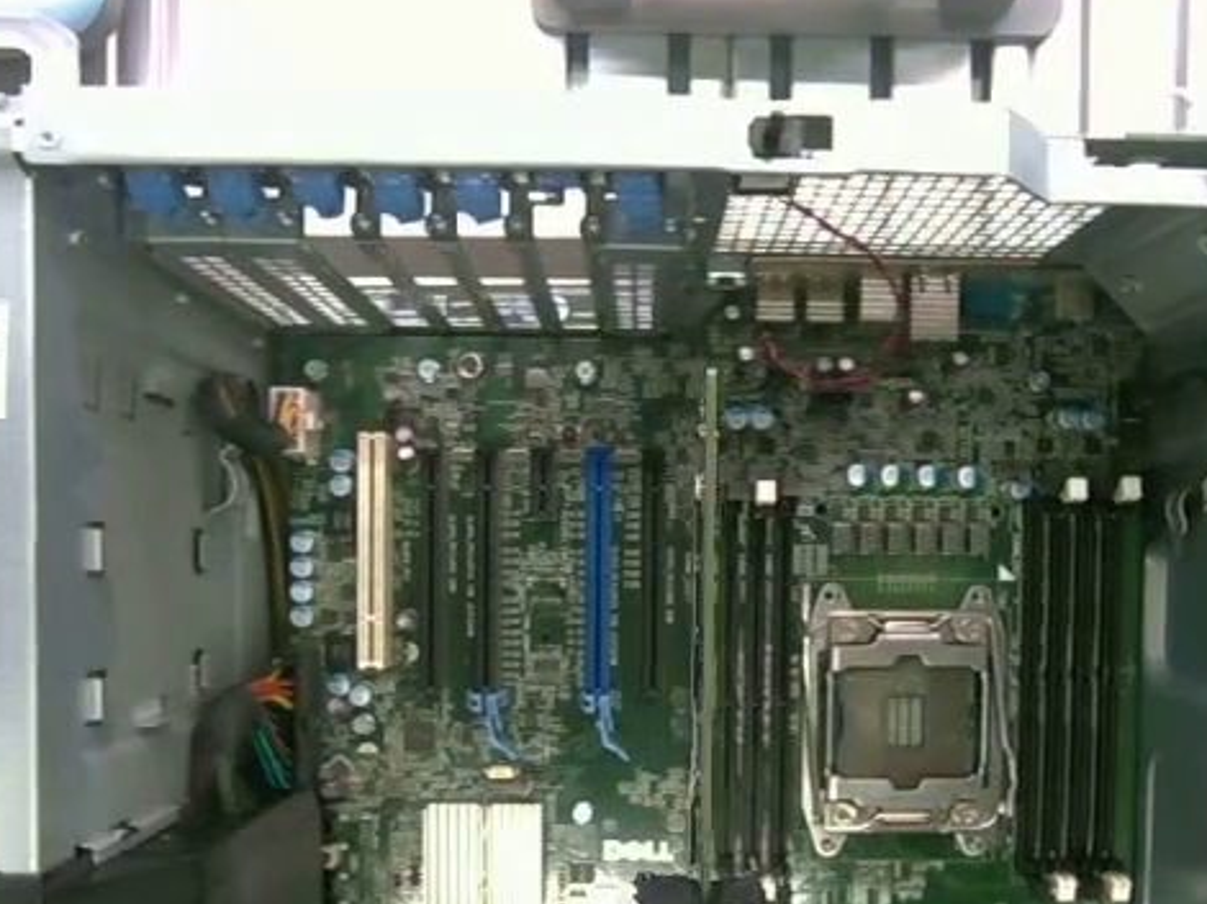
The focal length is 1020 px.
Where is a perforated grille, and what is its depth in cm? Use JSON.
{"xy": [905, 217], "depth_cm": 30.1}
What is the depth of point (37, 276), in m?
0.231
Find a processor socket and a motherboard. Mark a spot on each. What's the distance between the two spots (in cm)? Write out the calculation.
Processor socket: pixel (905, 756), depth ≈ 38.0 cm
Motherboard: pixel (769, 602), depth ≈ 37.9 cm
Offset across the image ≈ 7.8 cm
Depth offset = 38.0 - 37.9 = 0.1 cm
Distance = √(offset across the image² + depth offset²) = √(7.8² + 0.1²) = 7.8 cm
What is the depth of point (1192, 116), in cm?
39.9
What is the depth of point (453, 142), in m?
0.226
